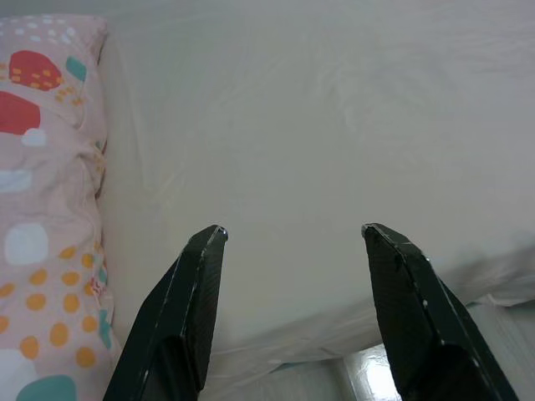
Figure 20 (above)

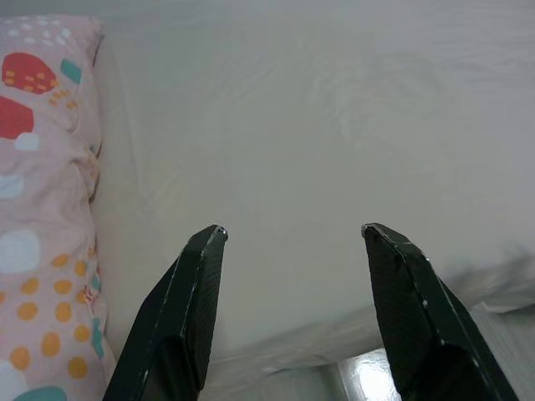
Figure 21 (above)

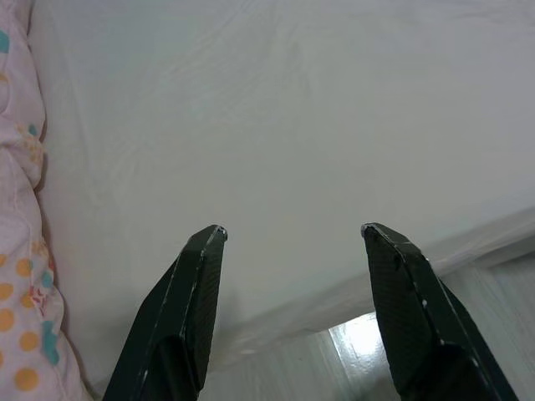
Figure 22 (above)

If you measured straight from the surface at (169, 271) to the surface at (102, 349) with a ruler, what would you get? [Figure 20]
25.0 centimeters
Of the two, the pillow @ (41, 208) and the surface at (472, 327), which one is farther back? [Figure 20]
The pillow @ (41, 208)
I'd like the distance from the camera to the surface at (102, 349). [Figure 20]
27.6 centimeters
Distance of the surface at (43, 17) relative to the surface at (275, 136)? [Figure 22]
41.9 centimeters
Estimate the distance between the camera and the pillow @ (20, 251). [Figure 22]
28.0 centimeters
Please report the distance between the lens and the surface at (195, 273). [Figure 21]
8.0 centimeters
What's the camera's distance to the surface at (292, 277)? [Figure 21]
33.5 centimeters
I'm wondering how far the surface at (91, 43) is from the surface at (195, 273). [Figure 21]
60.0 centimeters
